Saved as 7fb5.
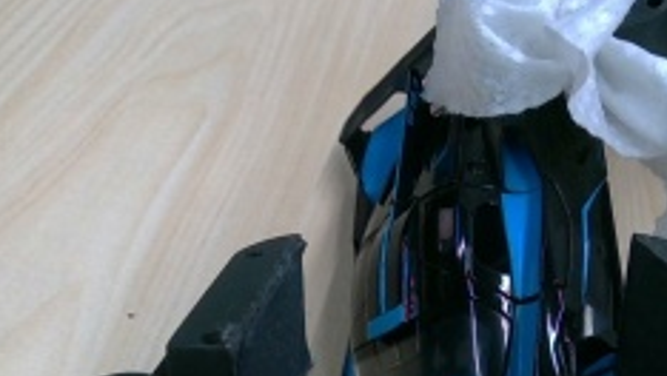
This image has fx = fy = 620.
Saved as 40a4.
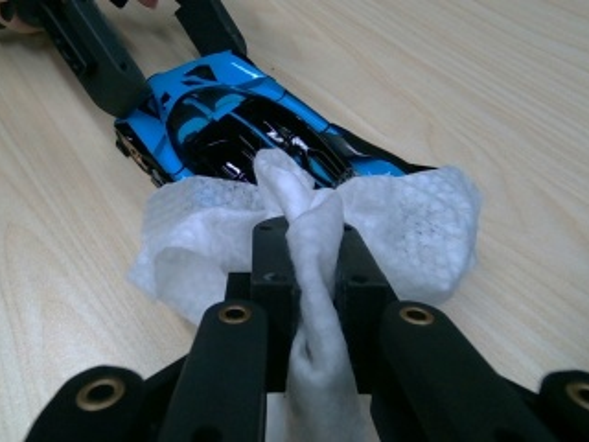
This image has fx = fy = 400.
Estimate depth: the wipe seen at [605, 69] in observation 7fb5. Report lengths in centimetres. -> ~10.4 centimeters
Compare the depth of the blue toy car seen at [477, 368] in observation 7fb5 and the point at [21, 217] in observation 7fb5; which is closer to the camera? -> the blue toy car seen at [477, 368] in observation 7fb5
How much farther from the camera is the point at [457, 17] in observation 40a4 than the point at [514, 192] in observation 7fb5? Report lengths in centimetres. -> 15.7 centimeters
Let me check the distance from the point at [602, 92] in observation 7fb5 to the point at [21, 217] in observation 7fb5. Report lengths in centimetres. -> ~15.9 centimeters
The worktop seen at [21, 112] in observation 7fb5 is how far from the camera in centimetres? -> ~21.1 centimeters
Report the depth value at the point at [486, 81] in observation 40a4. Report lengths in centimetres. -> ~22.3 centimeters
